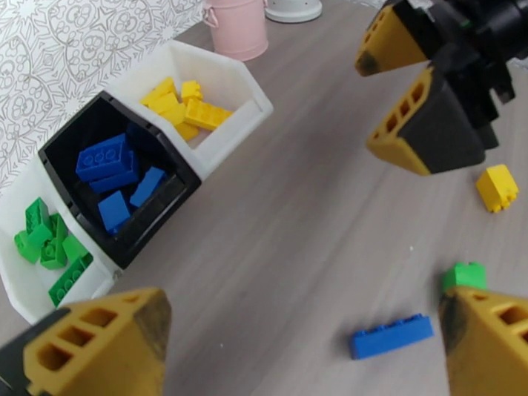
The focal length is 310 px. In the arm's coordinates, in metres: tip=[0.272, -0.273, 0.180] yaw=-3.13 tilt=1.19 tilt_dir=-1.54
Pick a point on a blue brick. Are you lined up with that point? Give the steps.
Blue brick: at (391, 336)
Spot straight below the gripper: (306, 353)
Gap right in the image ≈ 0.065 m
Gap up in the image ≈ 0.006 m
Image right, in the arm's axes = (cos(yaw), sin(yaw)) = (cos(-3.13), sin(-3.13)) = (-1.000, -0.012)
Image up, in the arm's axes = (-sin(yaw), cos(yaw)) = (0.012, -1.000)
Move = gap right · image right + gap up · image up = 0.065 · (-1.000, -0.012) + 0.006 · (0.012, -1.000) = (-0.065, -0.007) m
New position = tip + move = (0.272, -0.273) + (-0.065, -0.007) = (0.207, -0.280) m
Length of the move = √((-0.065)² + (-0.007)²) = 0.065 m
Lined up (within 0.02 m)? 0.065 ≥ 0.02, so no
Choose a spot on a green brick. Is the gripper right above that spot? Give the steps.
Green brick: at (464, 275)
Spot straight below the gripper: (306, 353)
Gap right in the image ≈ 0.137 m
Gap up in the image ≈ 0.049 m
Image right, in the arm's axes = (cos(yaw), sin(yaw)) = (cos(-3.13), sin(-3.13)) = (-1.000, -0.012)
Image up, in the arm's axes = (-sin(yaw), cos(yaw)) = (0.012, -1.000)
Move = gap right · image right + gap up · image up = 0.137 · (-1.000, -0.012) + 0.049 · (0.012, -1.000) = (-0.136, -0.051) m
New position = tip + move = (0.272, -0.273) + (-0.136, -0.051) = (0.136, -0.324) m
Length of the move = √((-0.136)² + (-0.051)²) = 0.145 m
Lined up (within 0.02 m)? 0.145 ≥ 0.02, so no
